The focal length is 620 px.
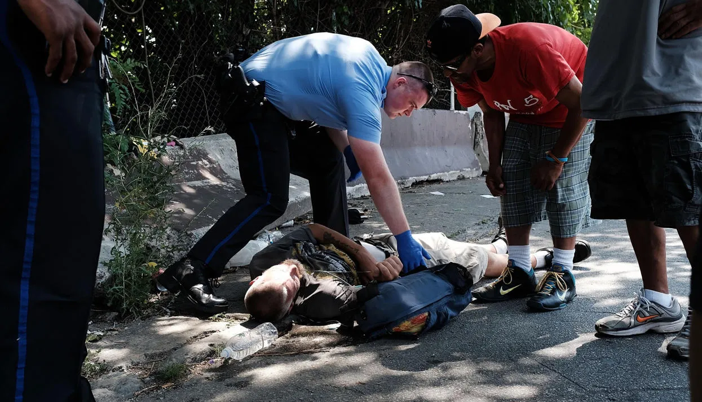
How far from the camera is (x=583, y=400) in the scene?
6.74 feet

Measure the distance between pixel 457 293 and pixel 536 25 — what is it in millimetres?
1377

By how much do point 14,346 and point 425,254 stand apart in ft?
8.24

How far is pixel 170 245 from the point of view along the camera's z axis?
3.67 metres

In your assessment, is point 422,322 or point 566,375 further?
point 422,322

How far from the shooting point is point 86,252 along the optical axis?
50.8 inches

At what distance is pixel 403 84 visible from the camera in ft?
11.4

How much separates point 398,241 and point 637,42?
1.47 m

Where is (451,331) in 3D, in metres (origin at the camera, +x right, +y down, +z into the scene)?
(0.46, 0.60, 2.84)

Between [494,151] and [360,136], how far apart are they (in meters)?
0.82

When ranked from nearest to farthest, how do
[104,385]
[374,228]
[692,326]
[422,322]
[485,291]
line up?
1. [692,326]
2. [104,385]
3. [422,322]
4. [485,291]
5. [374,228]

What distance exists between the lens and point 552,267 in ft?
10.7

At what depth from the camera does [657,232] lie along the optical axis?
2.60m

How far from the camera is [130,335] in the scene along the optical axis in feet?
9.23

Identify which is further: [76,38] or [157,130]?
[157,130]

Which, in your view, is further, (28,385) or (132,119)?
(132,119)

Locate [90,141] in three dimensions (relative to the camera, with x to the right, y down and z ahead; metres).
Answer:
(-0.54, -0.12, 1.28)

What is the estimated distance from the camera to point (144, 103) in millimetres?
5238

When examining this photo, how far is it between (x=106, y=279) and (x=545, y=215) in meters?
2.34

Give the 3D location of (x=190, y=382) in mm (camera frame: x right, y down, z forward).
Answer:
(-599, 676, 2309)

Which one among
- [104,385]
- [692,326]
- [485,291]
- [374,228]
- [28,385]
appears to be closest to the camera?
[692,326]

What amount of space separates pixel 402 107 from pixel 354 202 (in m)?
3.00

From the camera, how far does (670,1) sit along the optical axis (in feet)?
7.77
